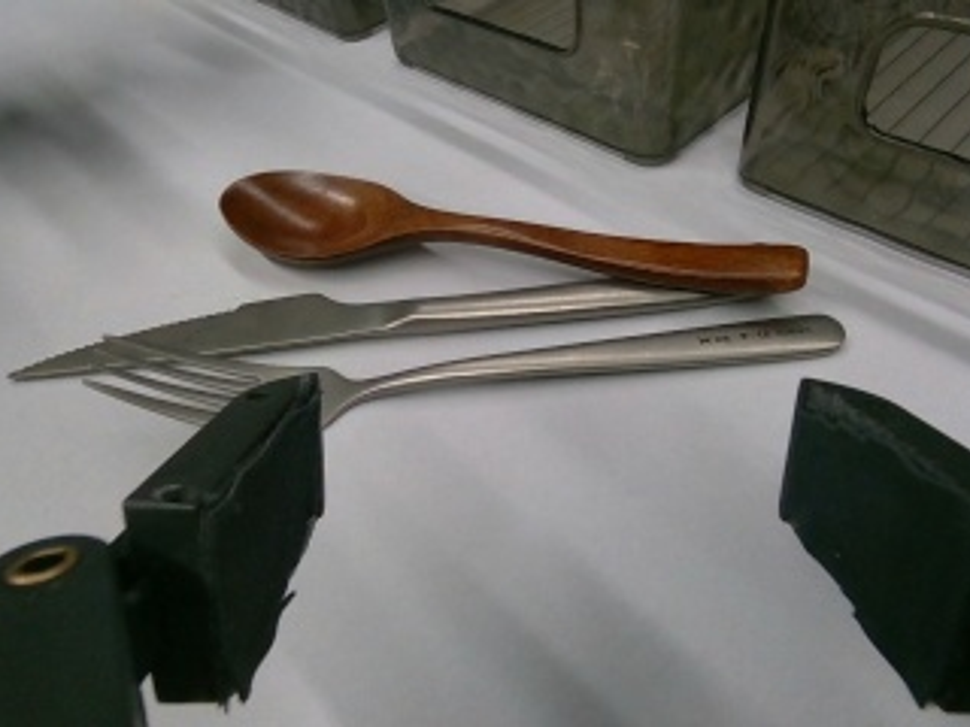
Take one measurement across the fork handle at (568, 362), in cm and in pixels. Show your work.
True span ~ 12.6 cm
Opposite edges: (366, 385), (845, 331)
Apparent span = sqrt((845 - 366)**2 + (385 - 331)**2) = 482 px
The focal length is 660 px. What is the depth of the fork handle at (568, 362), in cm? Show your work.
Depth = focal length * true span / apparent span = 660 * 12.6 / 482 = 17.3 cm
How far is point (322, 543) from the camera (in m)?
0.152
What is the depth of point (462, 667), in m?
0.130
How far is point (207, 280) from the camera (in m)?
0.220
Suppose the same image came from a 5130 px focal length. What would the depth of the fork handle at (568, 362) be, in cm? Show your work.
Depth = focal length * true span / apparent span = 5130 * 12.6 / 482 = 134.1 cm
